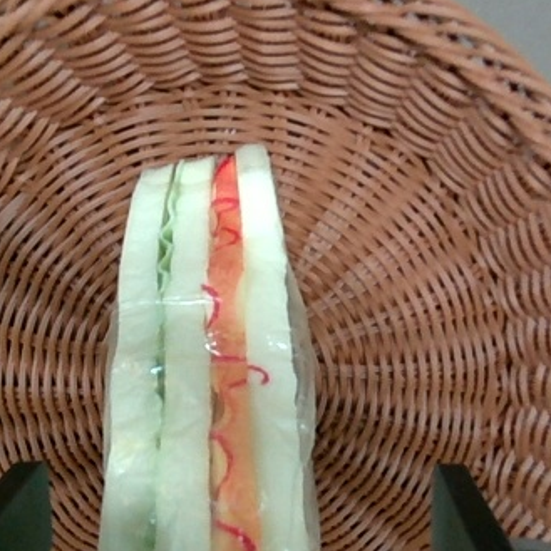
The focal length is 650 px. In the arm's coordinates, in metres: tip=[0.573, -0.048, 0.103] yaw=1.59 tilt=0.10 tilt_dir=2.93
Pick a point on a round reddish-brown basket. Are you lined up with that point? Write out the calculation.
Round reddish-brown basket: at (489, 277)
Going straight down, the gripper lands at: (246, 474)
Gap right in the picture ≈ 0.090 m
Gap up in the picture ≈ 0.040 m
Picture right, in the arm's axes = (cos(yaw), sin(yaw)) = (cos(1.59), sin(1.59)) = (-0.019, 1.000)
Picture up, in the arm's axes = (-sin(yaw), cos(yaw)) = (-1.000, -0.019)
Move = gap right × picture right + gap up × picture up = 0.090 × (-0.019, 1.000) + 0.040 × (-1.000, -0.019) = (-0.042, 0.089) m
New position = tip + move = (0.573, -0.048) + (-0.042, 0.089) = (0.531, 0.041) m
Length of the move = √((-0.042)² + 0.089²) = 0.098 m
Lined up (within 0.02 m)? 0.098 ≥ 0.02, so no
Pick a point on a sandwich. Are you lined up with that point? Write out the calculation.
Sandwich: at (210, 409)
Going straight down, the gripper lands at: (246, 474)
Gap right in the picture ≈ -0.009 m
Gap up in the picture ≈ 0.018 m
Picture right, in the arm's axes = (cos(yaw), sin(yaw)) = (cos(1.59), sin(1.59)) = (-0.019, 1.000)
Picture up, in the arm's axes = (-sin(yaw), cos(yaw)) = (-1.000, -0.019)
Move = gap right × picture right + gap up × picture up = -0.009 × (-0.019, 1.000) + 0.018 × (-1.000, -0.019) = (-0.018, -0.009) m
New position = tip + move = (0.573, -0.048) + (-0.018, -0.009) = (0.555, -0.057) m
Length of the move = √((-0.018)² + (-0.009)²) = 0.02012 m
Lined up (within 0.02 m)? 0.02012 ≥ 0.02, so no
